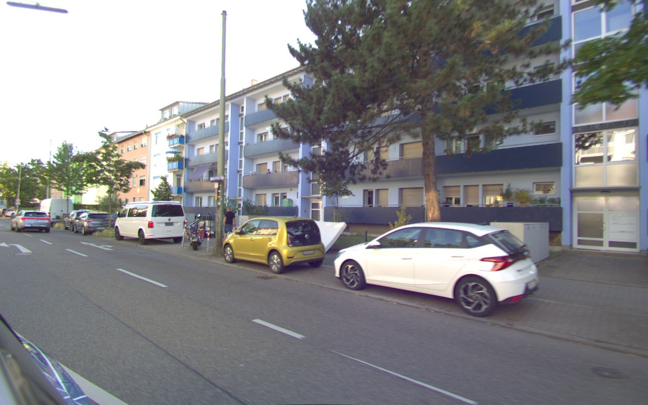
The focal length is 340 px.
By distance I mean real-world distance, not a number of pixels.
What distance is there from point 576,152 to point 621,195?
245 centimetres

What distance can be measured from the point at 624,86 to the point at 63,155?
118 feet

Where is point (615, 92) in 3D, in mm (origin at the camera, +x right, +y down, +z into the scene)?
(3865, -1374, 4388)

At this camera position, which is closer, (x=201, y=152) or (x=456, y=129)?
(x=456, y=129)

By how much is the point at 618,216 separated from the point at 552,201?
7.77 feet

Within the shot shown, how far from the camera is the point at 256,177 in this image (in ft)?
96.5

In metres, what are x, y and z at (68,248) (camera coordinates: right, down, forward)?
(-10.30, 1.91, 13.87)

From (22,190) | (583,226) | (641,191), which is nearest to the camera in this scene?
(641,191)

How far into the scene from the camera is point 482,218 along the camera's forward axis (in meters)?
16.6

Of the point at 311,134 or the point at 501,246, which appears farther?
the point at 311,134

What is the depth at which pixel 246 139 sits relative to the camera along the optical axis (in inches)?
1225

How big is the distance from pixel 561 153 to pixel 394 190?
8.97 meters

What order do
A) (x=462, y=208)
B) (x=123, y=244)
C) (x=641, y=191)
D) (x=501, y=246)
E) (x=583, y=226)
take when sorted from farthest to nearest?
(x=462, y=208)
(x=123, y=244)
(x=583, y=226)
(x=641, y=191)
(x=501, y=246)

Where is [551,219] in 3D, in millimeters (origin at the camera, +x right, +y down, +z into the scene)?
(10159, 781, 14693)

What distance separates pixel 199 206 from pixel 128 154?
21.5 meters

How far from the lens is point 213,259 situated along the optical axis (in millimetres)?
11822

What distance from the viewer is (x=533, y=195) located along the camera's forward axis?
1617cm

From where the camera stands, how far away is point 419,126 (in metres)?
10.1

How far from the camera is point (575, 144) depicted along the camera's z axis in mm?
15198

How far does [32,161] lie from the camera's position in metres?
56.0

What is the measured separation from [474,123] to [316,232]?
508cm

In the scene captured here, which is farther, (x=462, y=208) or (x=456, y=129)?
(x=462, y=208)

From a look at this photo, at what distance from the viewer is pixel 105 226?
21955mm
